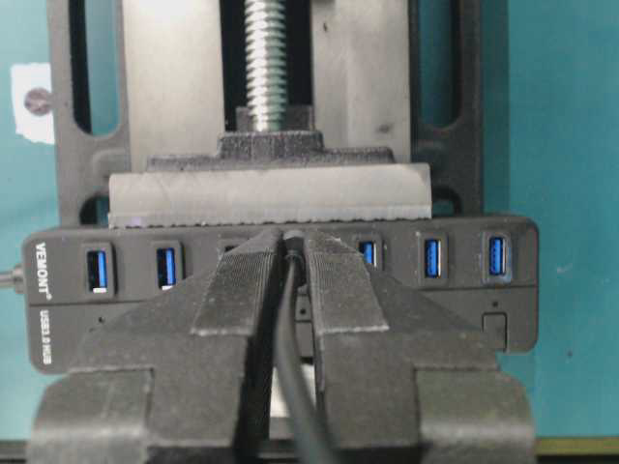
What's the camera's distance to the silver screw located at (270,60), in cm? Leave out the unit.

19.4

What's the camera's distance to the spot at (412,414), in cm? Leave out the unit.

9.4

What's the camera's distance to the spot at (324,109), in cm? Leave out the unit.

20.4

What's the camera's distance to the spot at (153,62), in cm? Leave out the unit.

19.8

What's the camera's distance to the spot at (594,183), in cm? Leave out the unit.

25.4

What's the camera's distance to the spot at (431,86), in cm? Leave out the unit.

24.5

